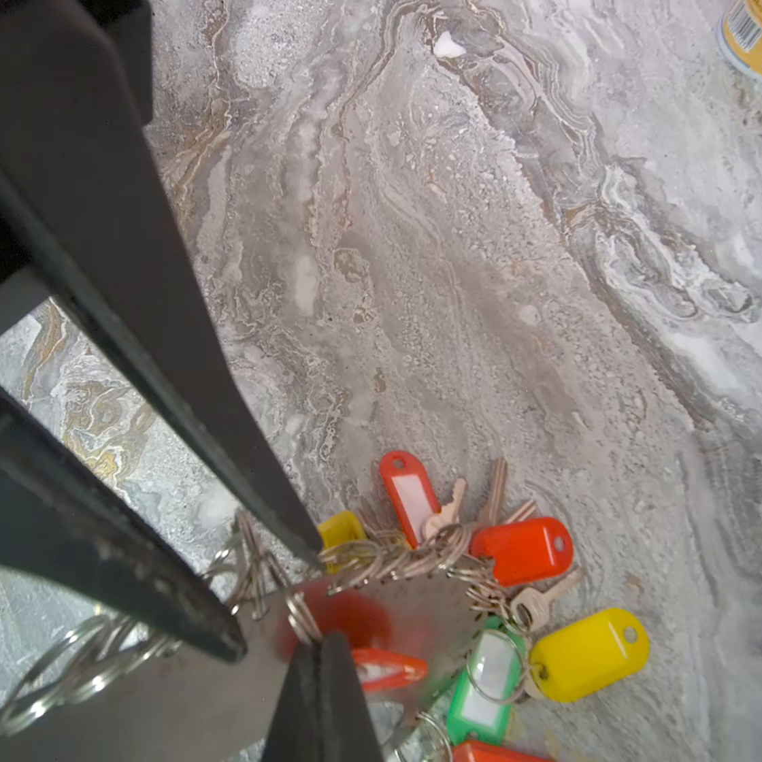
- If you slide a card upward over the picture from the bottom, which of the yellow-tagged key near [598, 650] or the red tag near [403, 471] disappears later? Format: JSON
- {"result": "the red tag"}
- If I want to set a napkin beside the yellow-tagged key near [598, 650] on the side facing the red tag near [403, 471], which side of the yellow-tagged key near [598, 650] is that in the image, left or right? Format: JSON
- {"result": "left"}
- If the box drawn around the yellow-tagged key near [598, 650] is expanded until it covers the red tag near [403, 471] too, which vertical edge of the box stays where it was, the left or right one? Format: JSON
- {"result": "right"}
